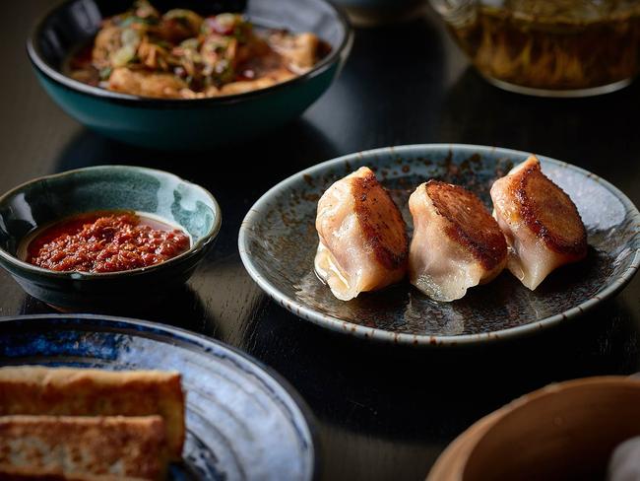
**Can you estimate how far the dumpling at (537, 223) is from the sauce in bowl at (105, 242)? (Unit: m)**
The distance is about 0.204 metres.

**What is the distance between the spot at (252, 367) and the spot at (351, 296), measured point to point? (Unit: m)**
Close to 0.103 metres.

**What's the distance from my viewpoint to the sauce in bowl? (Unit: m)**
Looks like 0.650 metres.

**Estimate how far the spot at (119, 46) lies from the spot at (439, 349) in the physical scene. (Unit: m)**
Roughly 0.353 metres in a straight line.

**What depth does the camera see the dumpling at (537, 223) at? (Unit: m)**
It's roughly 0.646 metres from the lens.

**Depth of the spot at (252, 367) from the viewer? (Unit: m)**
Maybe 0.543 metres.

